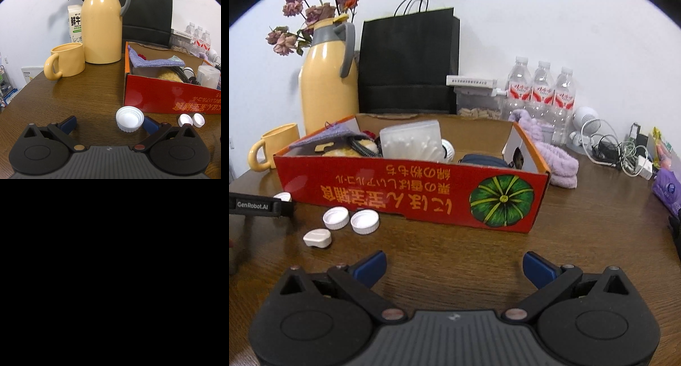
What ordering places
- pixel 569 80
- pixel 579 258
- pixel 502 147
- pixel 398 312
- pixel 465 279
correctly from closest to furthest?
pixel 398 312 < pixel 465 279 < pixel 579 258 < pixel 502 147 < pixel 569 80

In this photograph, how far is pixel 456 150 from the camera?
396mm

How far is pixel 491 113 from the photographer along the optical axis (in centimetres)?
42.9

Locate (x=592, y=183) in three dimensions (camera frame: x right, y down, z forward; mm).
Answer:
(259, -38, 334)

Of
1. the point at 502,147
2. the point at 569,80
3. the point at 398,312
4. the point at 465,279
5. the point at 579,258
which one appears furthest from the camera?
the point at 569,80

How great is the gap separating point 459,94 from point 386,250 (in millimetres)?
381

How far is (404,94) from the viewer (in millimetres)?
451

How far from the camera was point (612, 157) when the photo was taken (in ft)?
1.472

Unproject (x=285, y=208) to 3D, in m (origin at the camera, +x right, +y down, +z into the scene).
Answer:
(-0.193, 0.006, 0.182)

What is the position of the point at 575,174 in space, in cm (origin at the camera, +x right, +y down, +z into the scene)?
(19.0, -4.6, 29.3)

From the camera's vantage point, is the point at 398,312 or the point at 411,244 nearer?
the point at 398,312

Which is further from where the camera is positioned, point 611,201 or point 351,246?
point 611,201

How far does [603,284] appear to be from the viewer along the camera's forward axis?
64 mm

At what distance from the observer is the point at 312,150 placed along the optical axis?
265mm

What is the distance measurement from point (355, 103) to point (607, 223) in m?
0.528

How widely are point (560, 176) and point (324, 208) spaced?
33.4cm

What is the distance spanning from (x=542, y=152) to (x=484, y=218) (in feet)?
0.581

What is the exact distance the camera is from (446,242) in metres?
0.193

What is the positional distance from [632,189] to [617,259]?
279 mm

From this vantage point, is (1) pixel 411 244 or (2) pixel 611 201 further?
(2) pixel 611 201

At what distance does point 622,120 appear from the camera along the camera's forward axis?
45.8cm

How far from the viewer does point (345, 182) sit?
197 millimetres

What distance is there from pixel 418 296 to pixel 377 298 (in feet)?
0.291
